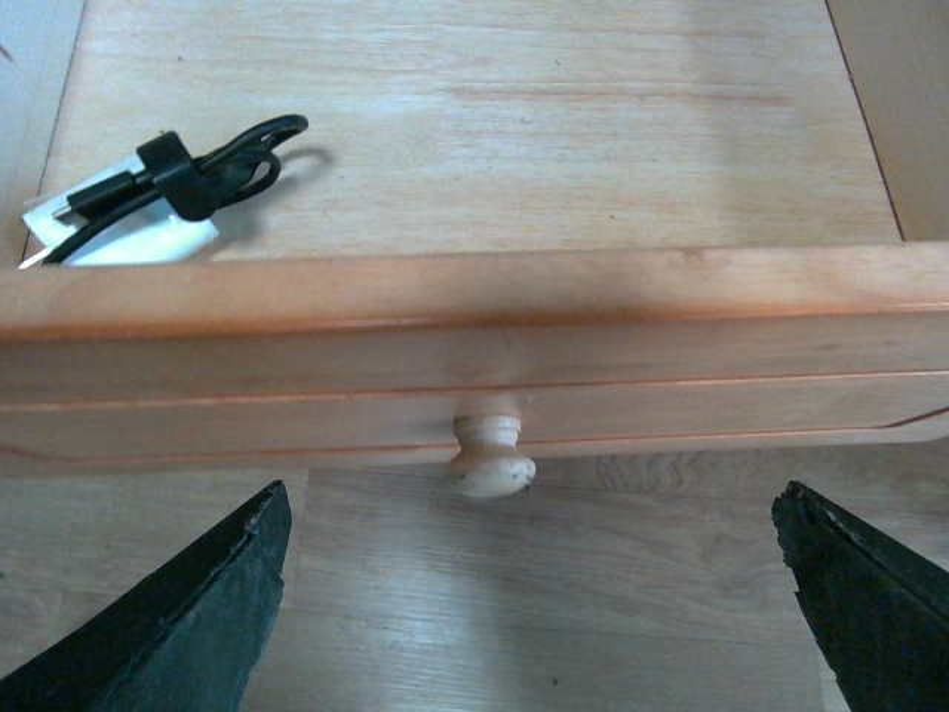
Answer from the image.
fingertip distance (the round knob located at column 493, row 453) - 5 cm.
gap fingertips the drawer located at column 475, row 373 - 3 cm.
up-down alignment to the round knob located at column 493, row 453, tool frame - Down: 3 cm.
